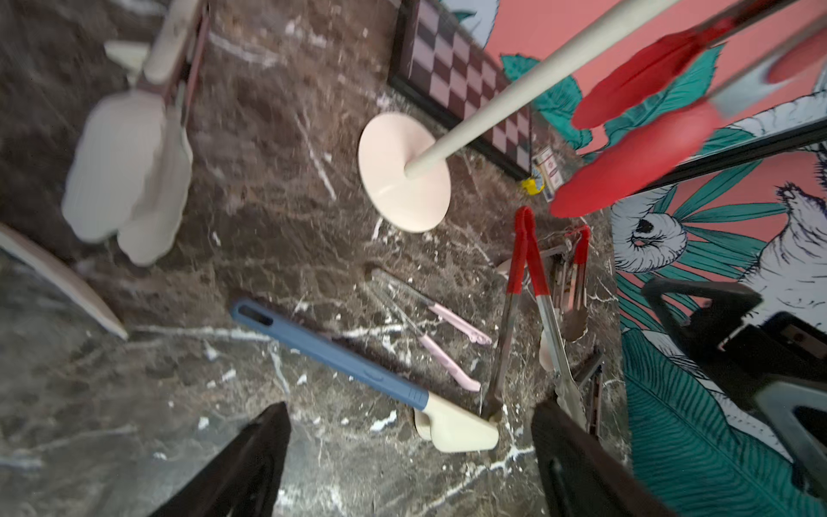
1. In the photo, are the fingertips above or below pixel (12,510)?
Above
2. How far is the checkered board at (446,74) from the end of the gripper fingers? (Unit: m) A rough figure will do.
About 0.40 m
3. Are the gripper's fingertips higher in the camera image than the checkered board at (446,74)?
No
